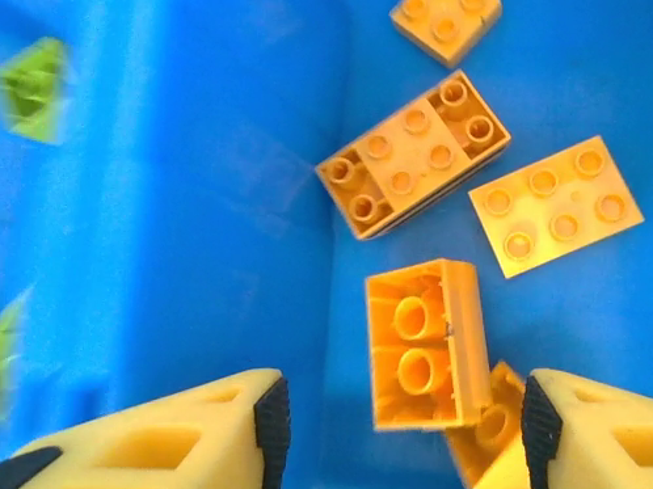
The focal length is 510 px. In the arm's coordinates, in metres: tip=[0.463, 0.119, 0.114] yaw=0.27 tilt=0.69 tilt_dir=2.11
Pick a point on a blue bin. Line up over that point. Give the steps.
Blue bin: pixel (181, 244)
Going straight down, the gripper lands at: (451, 359)
Offset right in the picture ≈ -0.050 m
Offset up in the picture ≈ 0.029 m
Picture right, in the arm's axes = (cos(yaw), sin(yaw)) = (cos(0.27), sin(0.27)) = (0.964, 0.267)
Picture up, in the arm's axes = (-sin(yaw), cos(yaw)) = (-0.267, 0.964)
Move = offset right × picture right + offset up × picture up = -0.050 × (0.964, 0.267) + 0.029 × (-0.267, 0.964) = (-0.056, 0.015) m
Target = tip + move = (0.463, 0.119) + (-0.056, 0.015) = (0.407, 0.134) m
Length of the move = √((-0.056)² + 0.015²) = 0.058 m
Lined up before the move (within 0.02 m)? 0.058 ≥ 0.02, so no
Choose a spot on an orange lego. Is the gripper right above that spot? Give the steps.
Orange lego: pixel (563, 203)
Going straight down, the gripper lands at: (451, 359)
Offset right in the picture ≈ 0.036 m
Offset up in the picture ≈ 0.049 m
Picture right, in the arm's axes = (cos(yaw), sin(yaw)) = (cos(0.27), sin(0.27)) = (0.964, 0.267)
Picture up, in the arm's axes = (-sin(yaw), cos(yaw)) = (-0.267, 0.964)
Move = offset right × picture right + offset up × picture up = 0.036 × (0.964, 0.267) + 0.049 × (-0.267, 0.964) = (0.022, 0.057) m
Target = tip + move = (0.463, 0.119) + (0.022, 0.057) = (0.485, 0.176) m
Length of the move = √(0.022² + 0.057²) = 0.061 m
Lined up (within 0.02 m)? 0.061 ≥ 0.02, so no
